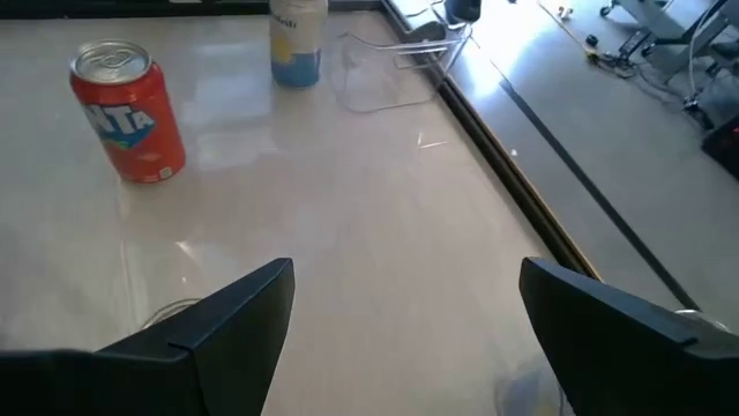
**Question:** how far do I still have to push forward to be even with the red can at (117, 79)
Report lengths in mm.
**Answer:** Moving straight along its axis, the tool tip reaches the level of the red can at (117, 79) after 201 mm.

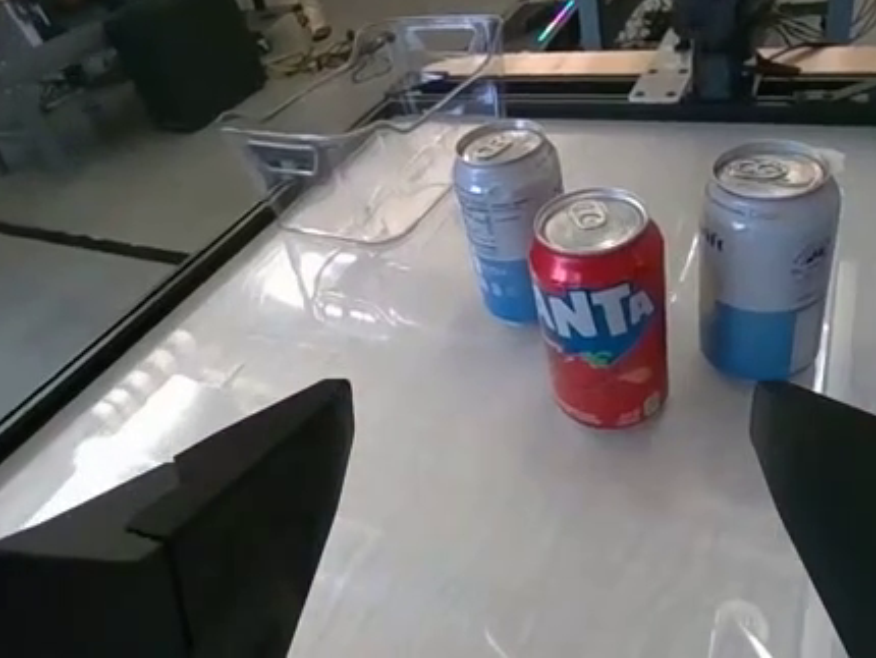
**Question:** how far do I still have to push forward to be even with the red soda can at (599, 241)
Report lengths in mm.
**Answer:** Moving straight along its axis, the tool tip reaches the level of the red soda can at (599, 241) after 191 mm.

